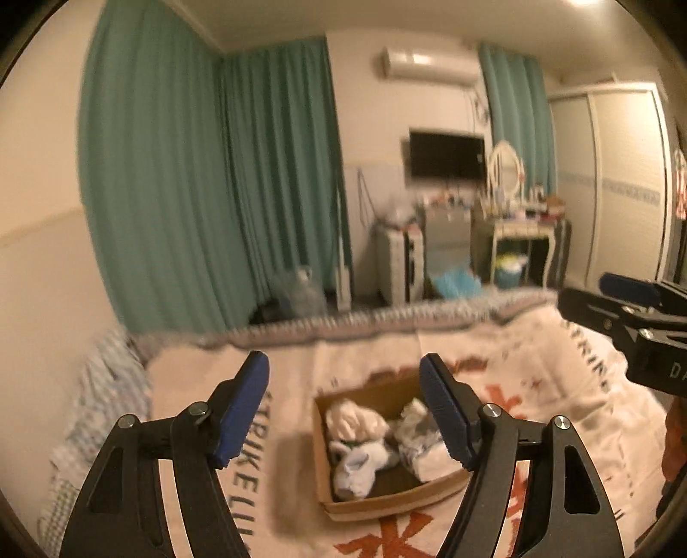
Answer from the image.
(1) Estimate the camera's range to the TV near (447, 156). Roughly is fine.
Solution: 6 ft
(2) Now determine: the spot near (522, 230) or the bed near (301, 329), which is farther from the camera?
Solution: The spot near (522, 230)
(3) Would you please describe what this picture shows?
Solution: A bedroom with teal curtains, a wall-mounted screen and an air conditioner is seen beyond a bed with a patterned cream cover, where an open box of crumpled pale items sits near black gripper jaws.
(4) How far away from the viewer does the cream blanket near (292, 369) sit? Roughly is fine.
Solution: 2 ft
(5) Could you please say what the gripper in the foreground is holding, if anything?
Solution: The gripper in the foreground is open and does not appear to be holding anything.
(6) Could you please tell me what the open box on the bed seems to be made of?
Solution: Brown cardboard
